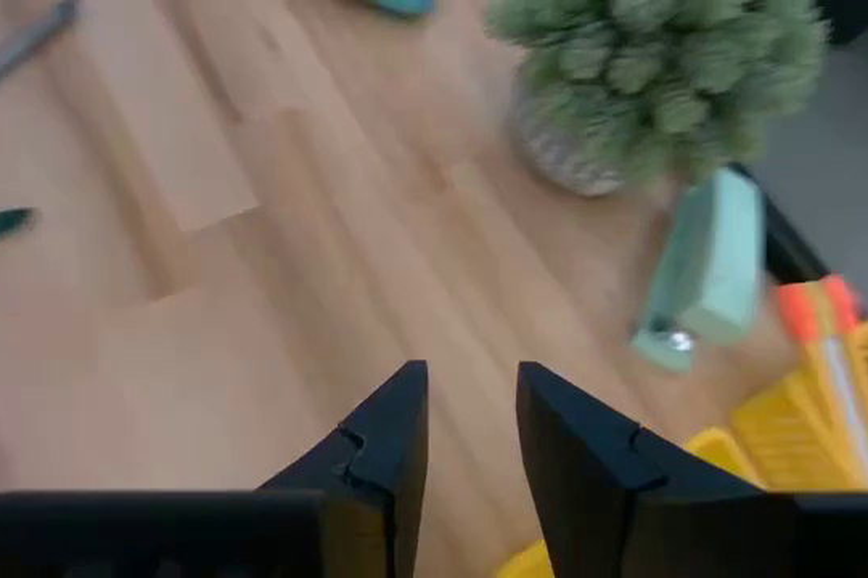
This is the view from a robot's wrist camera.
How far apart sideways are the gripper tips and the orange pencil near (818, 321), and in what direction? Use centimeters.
right 15.2 cm
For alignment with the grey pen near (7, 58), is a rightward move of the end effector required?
no
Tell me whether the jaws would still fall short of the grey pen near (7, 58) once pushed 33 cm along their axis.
no
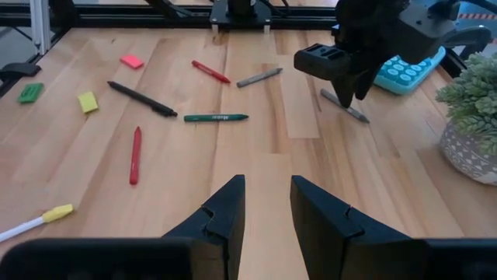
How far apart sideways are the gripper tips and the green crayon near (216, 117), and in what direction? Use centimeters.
left 5.4 cm
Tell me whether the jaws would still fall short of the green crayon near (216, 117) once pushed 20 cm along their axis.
yes
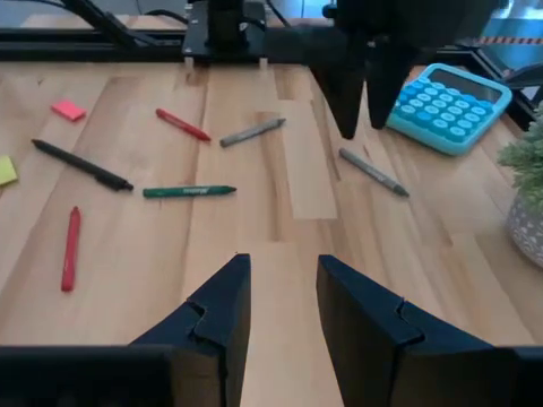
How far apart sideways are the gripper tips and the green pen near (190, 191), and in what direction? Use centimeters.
left 7.1 cm
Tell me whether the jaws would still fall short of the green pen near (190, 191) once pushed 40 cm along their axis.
no
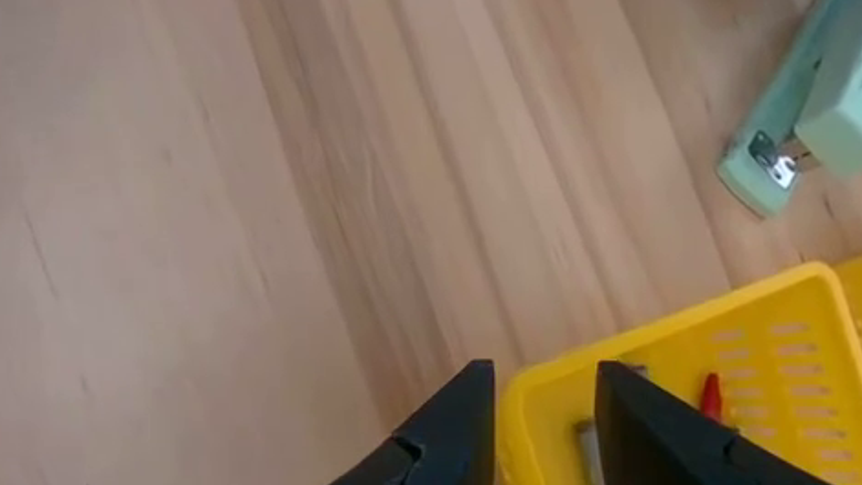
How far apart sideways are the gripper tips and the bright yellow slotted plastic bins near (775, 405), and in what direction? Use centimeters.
right 8.5 cm
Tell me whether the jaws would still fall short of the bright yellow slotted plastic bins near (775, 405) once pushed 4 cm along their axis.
yes
